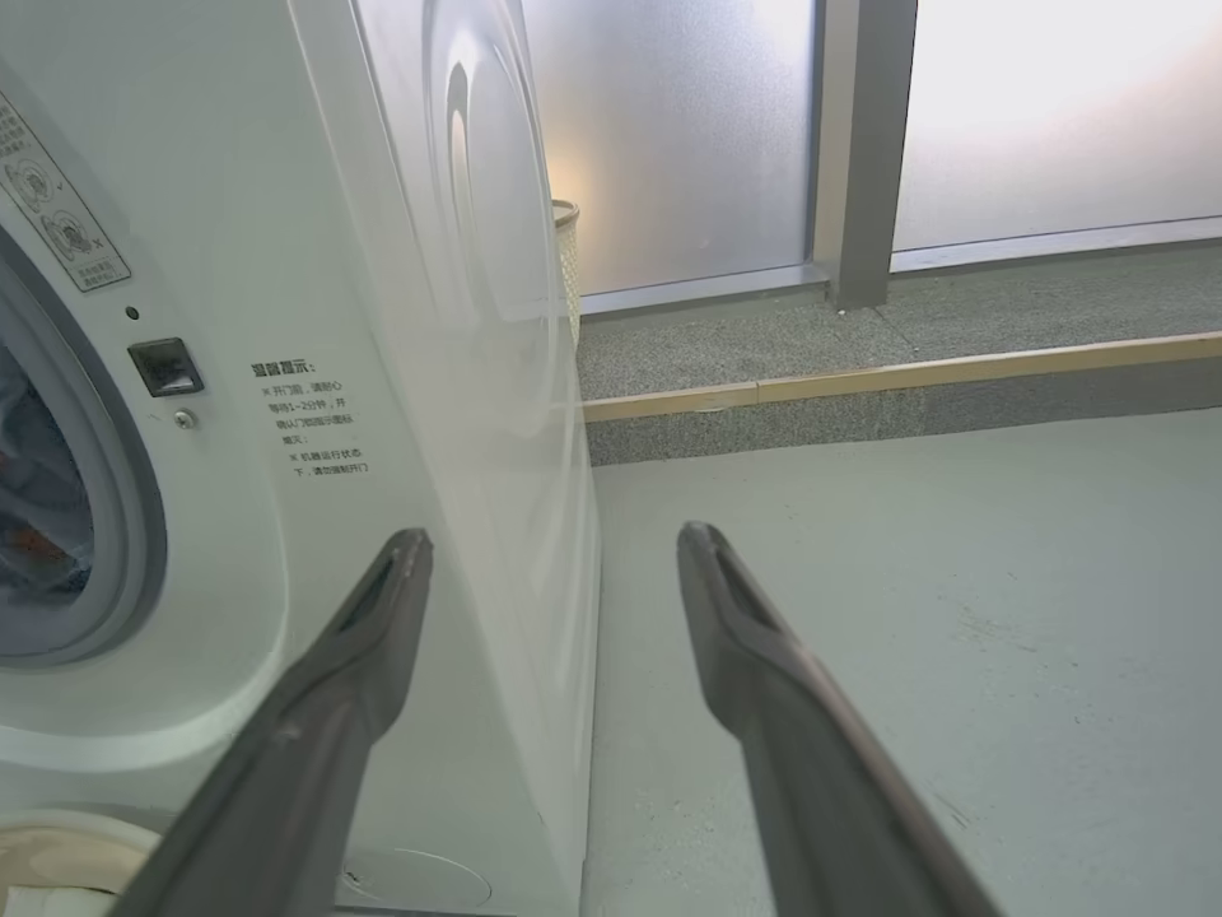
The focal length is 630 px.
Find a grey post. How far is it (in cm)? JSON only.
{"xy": [864, 139], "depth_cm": 91.2}
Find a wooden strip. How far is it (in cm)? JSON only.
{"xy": [1017, 362], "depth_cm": 85.2}
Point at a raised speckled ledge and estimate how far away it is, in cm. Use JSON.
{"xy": [736, 339], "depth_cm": 102.1}
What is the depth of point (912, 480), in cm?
85.1
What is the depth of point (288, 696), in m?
0.073
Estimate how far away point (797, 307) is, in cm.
108.3
